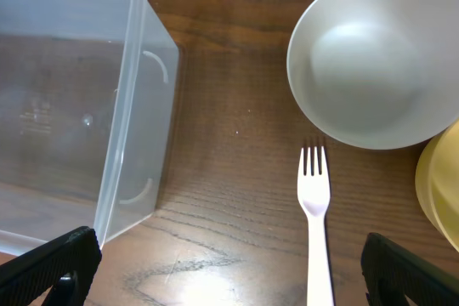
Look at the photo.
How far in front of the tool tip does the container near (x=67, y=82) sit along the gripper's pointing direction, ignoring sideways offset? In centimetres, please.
roughly 21 cm
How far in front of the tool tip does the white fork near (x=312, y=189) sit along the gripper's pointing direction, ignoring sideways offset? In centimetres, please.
roughly 12 cm
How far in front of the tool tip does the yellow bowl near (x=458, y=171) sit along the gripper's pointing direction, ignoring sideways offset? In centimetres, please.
roughly 11 cm
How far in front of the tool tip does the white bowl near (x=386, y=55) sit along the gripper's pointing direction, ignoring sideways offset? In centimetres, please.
roughly 16 cm
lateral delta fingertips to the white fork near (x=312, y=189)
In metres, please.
0.07 m right
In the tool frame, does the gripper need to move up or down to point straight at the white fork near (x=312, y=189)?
down
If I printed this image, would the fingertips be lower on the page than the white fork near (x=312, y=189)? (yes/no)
yes
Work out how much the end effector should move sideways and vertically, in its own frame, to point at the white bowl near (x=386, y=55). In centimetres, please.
13 cm right, 5 cm up
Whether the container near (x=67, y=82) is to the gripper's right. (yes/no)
no
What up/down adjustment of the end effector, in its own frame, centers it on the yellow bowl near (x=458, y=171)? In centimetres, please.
3 cm down
